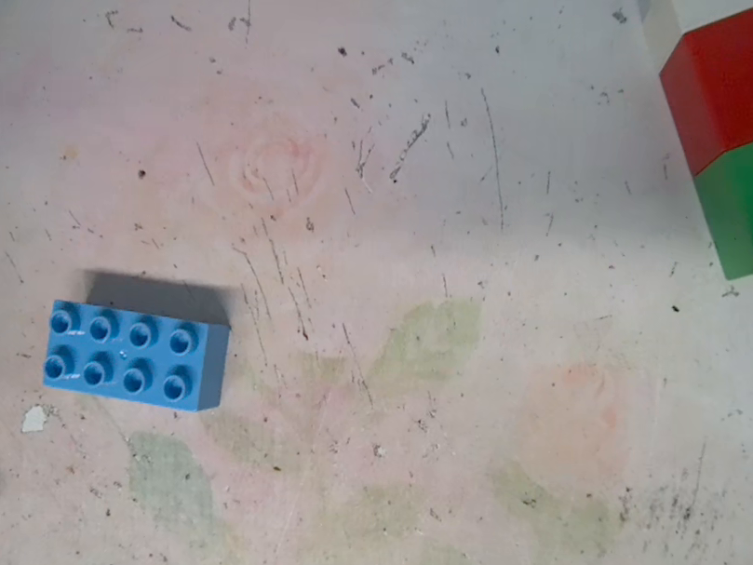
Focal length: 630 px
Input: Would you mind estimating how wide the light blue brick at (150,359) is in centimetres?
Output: 3.1 cm
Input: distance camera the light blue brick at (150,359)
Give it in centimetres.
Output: 24.1 cm
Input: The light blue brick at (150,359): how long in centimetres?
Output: 6.9 cm
